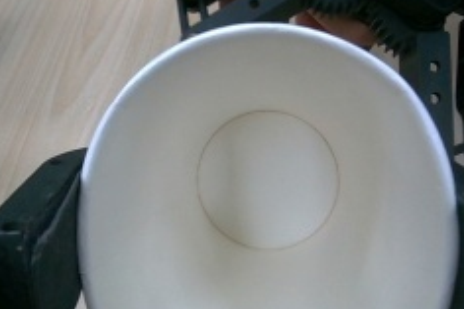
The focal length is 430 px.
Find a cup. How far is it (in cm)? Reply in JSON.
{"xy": [266, 174], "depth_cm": 11.5}
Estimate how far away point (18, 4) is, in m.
0.299
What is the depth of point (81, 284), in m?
0.083
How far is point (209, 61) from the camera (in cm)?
8.3
